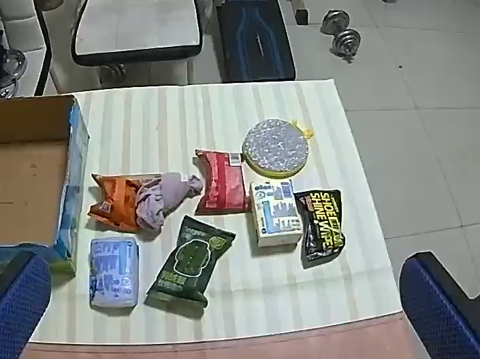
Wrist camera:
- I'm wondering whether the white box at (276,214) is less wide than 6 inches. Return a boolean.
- true
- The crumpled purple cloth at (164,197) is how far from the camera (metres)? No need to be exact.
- Around 0.60 metres.
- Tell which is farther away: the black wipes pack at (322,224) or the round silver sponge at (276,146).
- I think the round silver sponge.
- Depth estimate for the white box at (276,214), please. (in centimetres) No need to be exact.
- About 58 centimetres.
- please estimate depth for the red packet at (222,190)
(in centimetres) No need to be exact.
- Depth: 62 centimetres.
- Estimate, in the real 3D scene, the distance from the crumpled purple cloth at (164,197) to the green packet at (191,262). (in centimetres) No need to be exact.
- Roughly 11 centimetres in a straight line.
